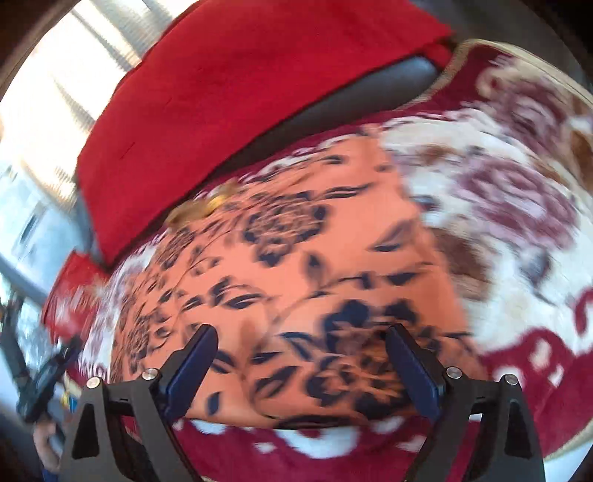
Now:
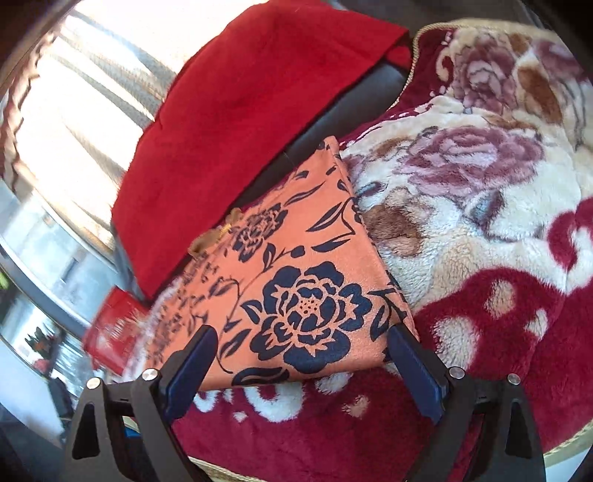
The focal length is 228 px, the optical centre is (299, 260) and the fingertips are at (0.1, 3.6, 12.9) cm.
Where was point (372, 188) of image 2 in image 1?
[424, 202]
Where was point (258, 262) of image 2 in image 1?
[297, 276]
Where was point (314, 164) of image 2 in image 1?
[351, 151]
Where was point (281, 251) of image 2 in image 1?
[336, 272]
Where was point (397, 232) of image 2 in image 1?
[460, 269]
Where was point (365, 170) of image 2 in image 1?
[410, 174]
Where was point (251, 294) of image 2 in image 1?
[298, 324]
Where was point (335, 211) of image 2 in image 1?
[403, 229]
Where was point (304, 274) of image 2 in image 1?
[379, 312]
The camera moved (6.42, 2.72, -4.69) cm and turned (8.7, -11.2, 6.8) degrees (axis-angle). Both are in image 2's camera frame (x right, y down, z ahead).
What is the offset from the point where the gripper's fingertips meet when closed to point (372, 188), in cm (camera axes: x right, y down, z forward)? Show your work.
In image 1: (424, 202)
Lens distortion: too large to triangulate
Estimated depth ≈ 19.2 cm
Right of the camera ≈ 6.6 cm
Down from the camera ≈ -6.5 cm
From the fingertips = (right, down, depth) − fingertips = (6.6, -6.5, 19.2) − (0.1, 3.6, 12.9) = (6.5, -10.1, 6.3) cm
If I closed now, would that point be between the fingertips? no
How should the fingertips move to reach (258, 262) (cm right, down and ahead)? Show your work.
In image 1: (297, 276)
Lens distortion: small
Without the rotation = (297, 276) rotated by (-8.7, 11.2, -6.8) degrees = (347, 310)
Shift in x = 347 − 258 = 89 px
Pixels from centre = 347 − 299 = 48 px
Depth = (focal length × move right − pixels from centre × move ahead) / shift = (228 × 6.42 − 48 × (-4.69)) / 89 = (1463.76 − (-225.12)) / 89 = 1688.88 / 89 = 19.0 cm
Right of the camera = (x − centre x) × depth / focal length = (258 − 299) × 19.0 / 228 = -3.4 cm
Down from the camera = (y − centre y) × depth / focal length = (262 − 260) × 19.0 / 228 = 0.2 cm
From the fingertips = (right, down, depth) − fingertips = (-3.4, 0.2, 19.0) − (0.1, 3.6, 12.9) = (-3.5, -3.4, 6.1) cm
If I closed now, would that point be between the fingertips? no
